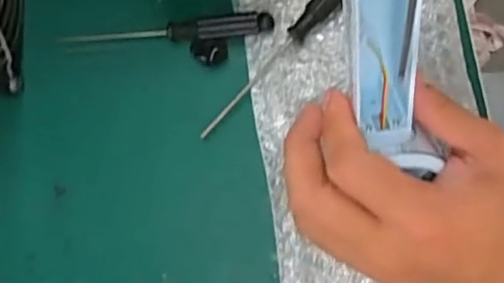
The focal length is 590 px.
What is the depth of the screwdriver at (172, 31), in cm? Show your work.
Edges: (67, 43), (274, 18)
Physical span across the line of sight ≈ 11.8 cm
Span in pixels = √((274 − 67)² + (43 − 18)²) = 209 px
Distance from the camera = focal length × physical span ÷ span in pixels = 590 × 11.8 ÷ 209 = 33.3 cm
